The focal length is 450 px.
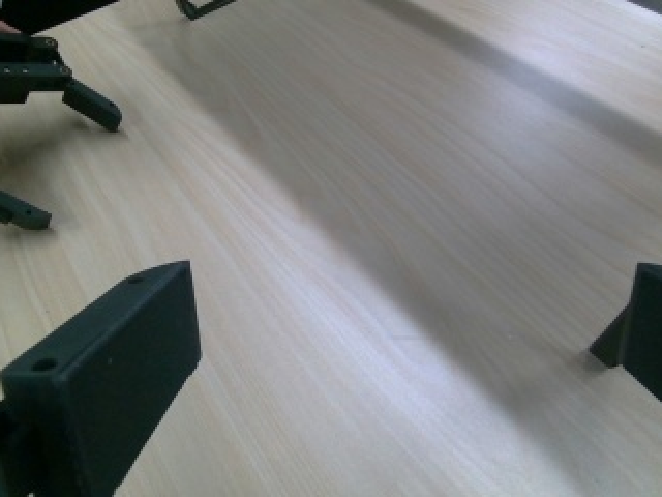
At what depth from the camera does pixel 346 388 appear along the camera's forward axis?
0.215 metres

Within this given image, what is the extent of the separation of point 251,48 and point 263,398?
1.033 ft

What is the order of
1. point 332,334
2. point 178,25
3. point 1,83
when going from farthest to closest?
point 178,25 > point 1,83 > point 332,334

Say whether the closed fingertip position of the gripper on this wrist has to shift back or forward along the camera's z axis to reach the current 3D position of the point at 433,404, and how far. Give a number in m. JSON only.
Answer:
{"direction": "forward", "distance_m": 0.094}

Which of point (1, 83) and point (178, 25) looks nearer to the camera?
point (1, 83)

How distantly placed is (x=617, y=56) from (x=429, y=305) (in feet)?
0.918

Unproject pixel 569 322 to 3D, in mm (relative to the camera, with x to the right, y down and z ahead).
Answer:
(122, 38, 220)

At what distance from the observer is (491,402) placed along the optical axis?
7.97 inches

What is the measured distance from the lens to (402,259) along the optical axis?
0.254m

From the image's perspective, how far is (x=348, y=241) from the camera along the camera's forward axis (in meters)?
0.267

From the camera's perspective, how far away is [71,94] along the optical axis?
1.101 ft

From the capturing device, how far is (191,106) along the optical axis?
14.29 inches

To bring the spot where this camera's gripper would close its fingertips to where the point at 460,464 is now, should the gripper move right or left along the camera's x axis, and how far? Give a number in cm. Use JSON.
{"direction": "right", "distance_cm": 3.8}

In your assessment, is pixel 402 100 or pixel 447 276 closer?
pixel 447 276

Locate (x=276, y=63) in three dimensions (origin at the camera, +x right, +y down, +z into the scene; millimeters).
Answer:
(-46, -158, 387)

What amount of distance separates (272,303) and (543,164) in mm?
195

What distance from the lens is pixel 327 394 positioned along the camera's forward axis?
21.5 cm

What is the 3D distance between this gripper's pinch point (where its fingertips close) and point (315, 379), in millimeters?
125

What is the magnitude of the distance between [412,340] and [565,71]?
26.2 cm

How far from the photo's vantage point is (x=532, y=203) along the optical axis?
0.879 feet

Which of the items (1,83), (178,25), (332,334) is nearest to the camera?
(332,334)

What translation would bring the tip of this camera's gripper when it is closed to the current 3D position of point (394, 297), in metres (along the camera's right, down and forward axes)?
(0.016, 0.020, 0.130)

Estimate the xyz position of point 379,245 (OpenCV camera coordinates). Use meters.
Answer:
(0.029, -0.002, 0.262)

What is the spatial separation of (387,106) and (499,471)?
254mm

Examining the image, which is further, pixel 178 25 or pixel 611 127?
pixel 178 25

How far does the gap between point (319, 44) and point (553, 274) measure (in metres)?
0.285

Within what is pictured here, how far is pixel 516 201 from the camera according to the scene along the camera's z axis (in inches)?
10.63
